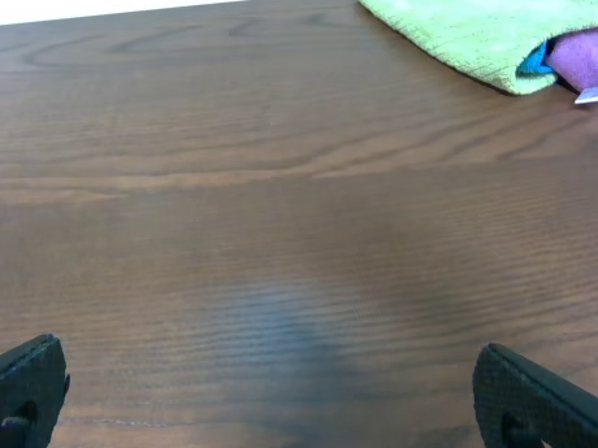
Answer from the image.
1. What's the camera's distance to the spot at (20, 290) (inches)?
Roughly 9.9 inches
2. Find the distance between the blue cloth @ (536, 60) and the camera. Report lengths in inches.
Roughly 14.7 inches
3. How far is the blue cloth @ (536, 60) away from the spot at (507, 79) (inches)?
Roughly 1.4 inches
4. Tell me if the spot at (65, 64) is farther away than the spot at (440, 429). Write 1 for yes and 0 for no.
1
